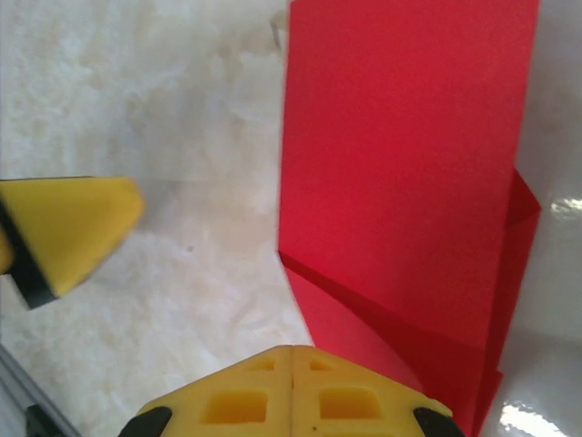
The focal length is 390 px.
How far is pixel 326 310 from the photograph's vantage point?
5.33 inches

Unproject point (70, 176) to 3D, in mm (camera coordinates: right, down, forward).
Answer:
(-183, -35, 318)

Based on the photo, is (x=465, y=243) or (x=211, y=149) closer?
(x=465, y=243)

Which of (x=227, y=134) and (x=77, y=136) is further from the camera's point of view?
(x=77, y=136)

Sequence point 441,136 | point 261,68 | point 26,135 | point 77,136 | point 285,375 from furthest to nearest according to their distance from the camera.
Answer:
point 26,135 → point 77,136 → point 261,68 → point 441,136 → point 285,375

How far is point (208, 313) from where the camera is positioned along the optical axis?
196 mm

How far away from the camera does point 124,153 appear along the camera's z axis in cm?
25.4

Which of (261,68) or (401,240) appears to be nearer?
(401,240)

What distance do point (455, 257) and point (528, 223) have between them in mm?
23

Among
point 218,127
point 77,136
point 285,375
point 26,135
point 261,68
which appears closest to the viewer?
point 285,375

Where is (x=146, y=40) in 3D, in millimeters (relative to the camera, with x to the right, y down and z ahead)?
(-88, -108, 233)

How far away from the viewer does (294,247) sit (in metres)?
0.147

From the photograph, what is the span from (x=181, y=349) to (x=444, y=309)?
0.526 ft

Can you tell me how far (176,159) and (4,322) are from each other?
16.52 inches

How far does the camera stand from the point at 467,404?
0.095 metres

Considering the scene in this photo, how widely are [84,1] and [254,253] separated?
261mm

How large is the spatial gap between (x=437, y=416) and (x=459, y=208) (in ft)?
0.170

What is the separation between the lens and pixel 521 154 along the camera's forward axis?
103mm

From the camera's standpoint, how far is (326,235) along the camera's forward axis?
0.132 metres

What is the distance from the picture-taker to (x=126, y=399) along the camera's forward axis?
0.259 metres

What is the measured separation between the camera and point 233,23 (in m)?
0.180

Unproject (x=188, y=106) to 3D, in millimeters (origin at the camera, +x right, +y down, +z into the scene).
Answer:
(-54, -59, 204)

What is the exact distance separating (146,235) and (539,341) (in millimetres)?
207
